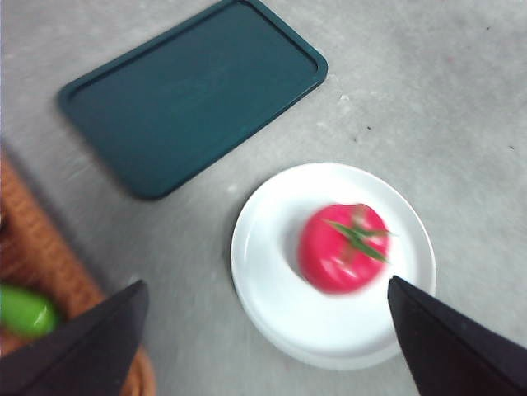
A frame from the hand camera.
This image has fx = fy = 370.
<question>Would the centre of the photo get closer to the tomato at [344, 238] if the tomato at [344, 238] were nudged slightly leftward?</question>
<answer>yes</answer>
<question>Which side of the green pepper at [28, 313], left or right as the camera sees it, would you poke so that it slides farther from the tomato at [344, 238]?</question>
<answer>right</answer>
